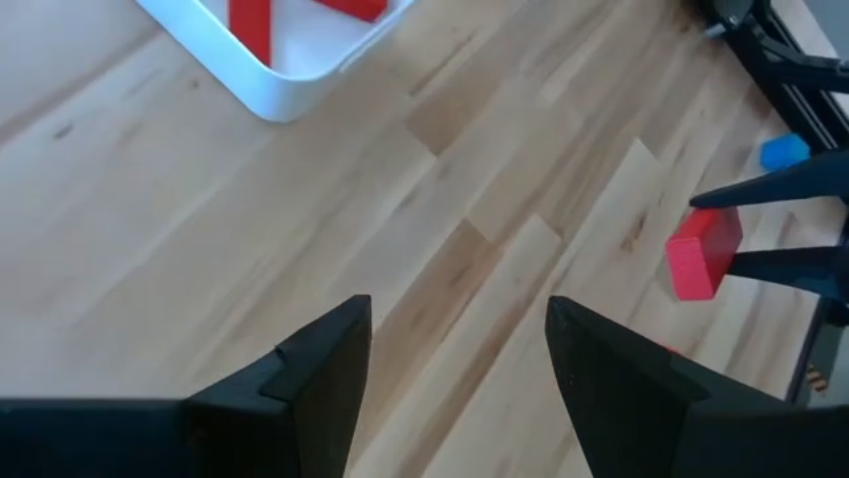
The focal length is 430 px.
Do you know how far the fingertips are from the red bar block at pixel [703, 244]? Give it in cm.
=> 17.7
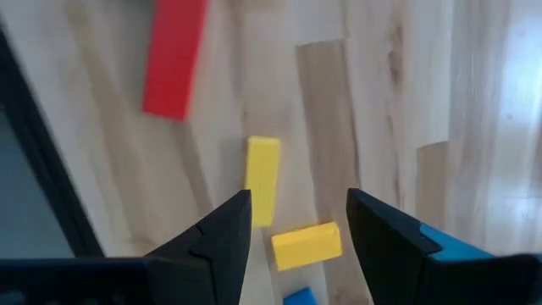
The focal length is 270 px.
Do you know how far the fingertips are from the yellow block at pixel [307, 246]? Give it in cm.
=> 15.0
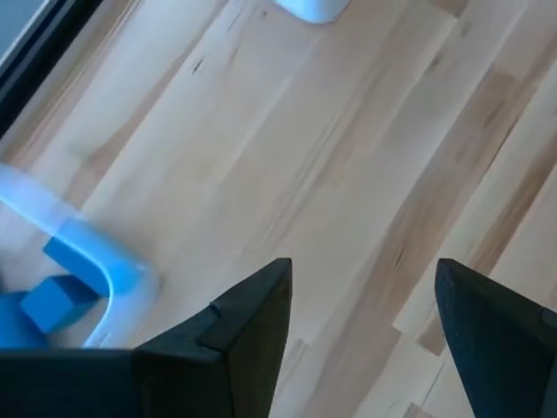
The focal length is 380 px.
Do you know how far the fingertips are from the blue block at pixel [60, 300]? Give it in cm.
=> 26.9
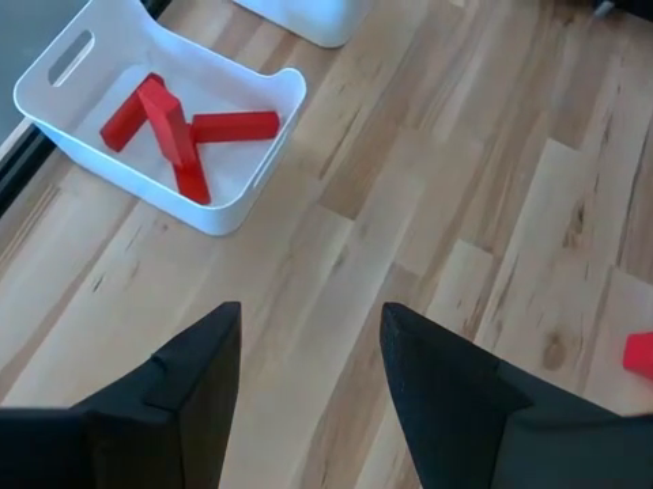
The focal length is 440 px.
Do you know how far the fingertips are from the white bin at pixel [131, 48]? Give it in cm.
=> 39.6
